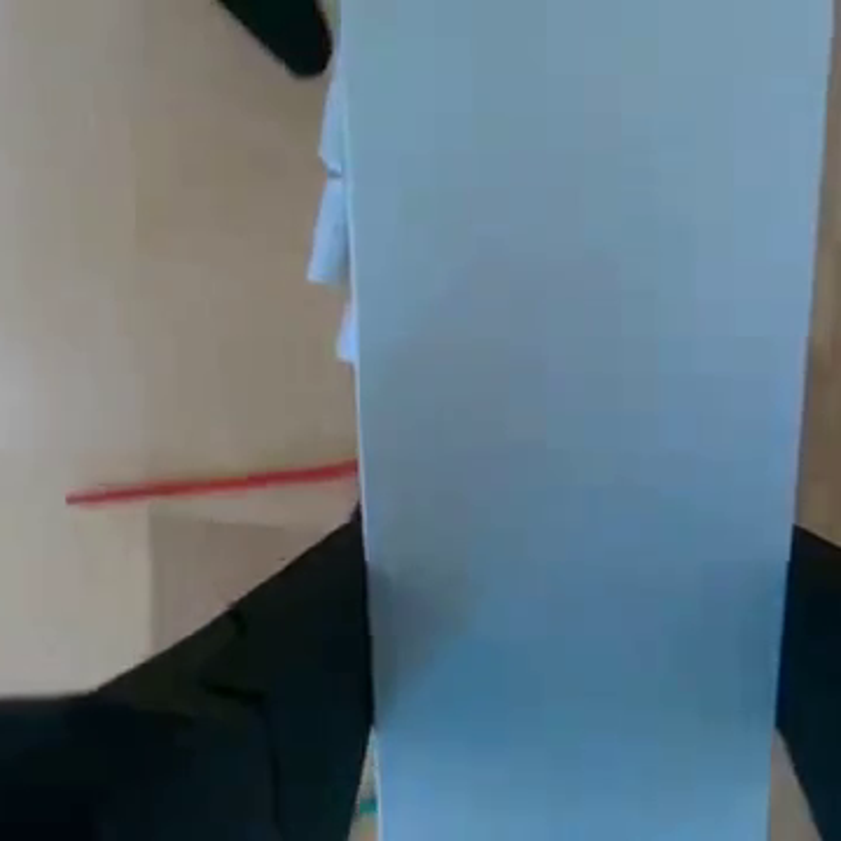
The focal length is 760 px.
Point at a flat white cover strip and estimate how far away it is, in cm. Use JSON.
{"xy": [580, 351], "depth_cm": 8.0}
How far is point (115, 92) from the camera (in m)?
0.138
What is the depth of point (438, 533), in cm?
8.3
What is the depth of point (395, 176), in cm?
7.8
